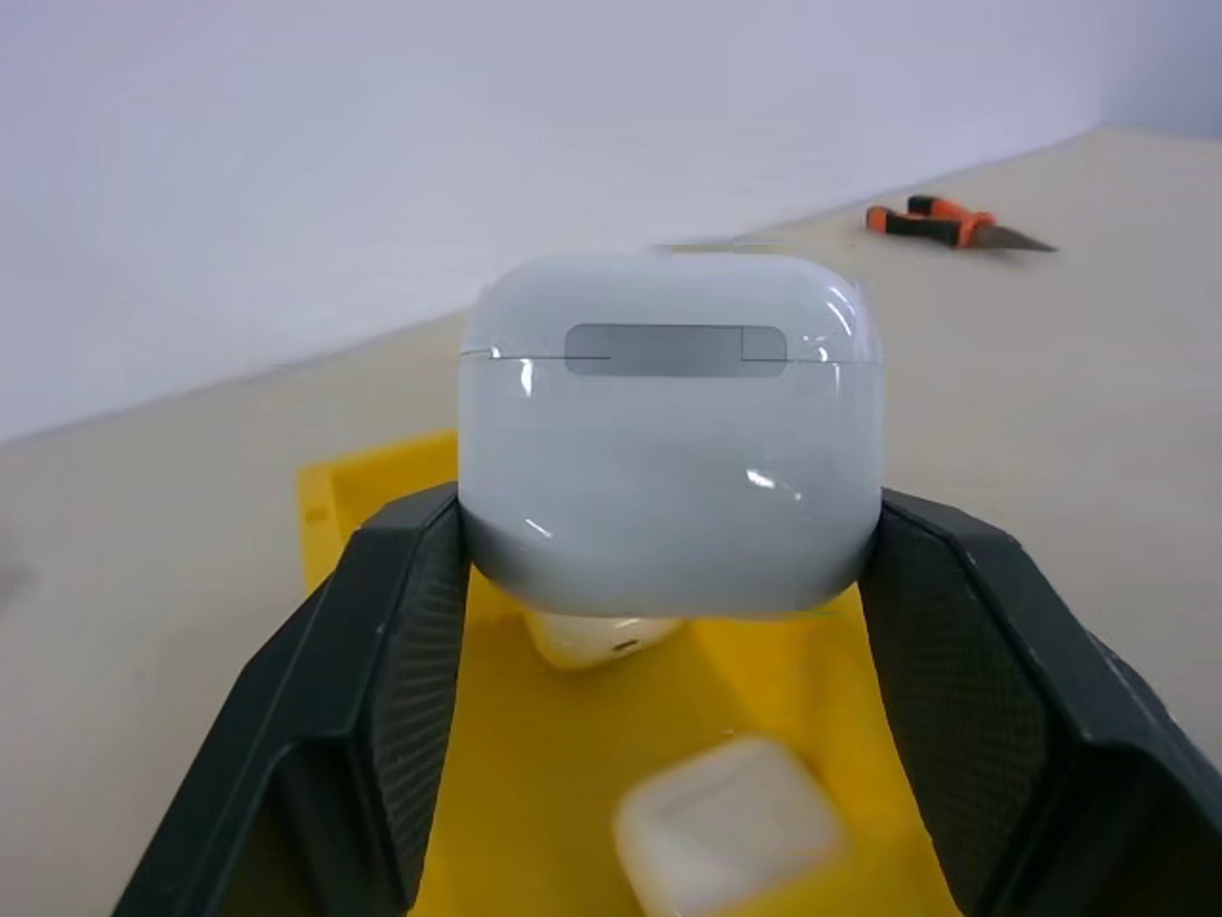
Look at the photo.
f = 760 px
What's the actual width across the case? ~51 millimeters.
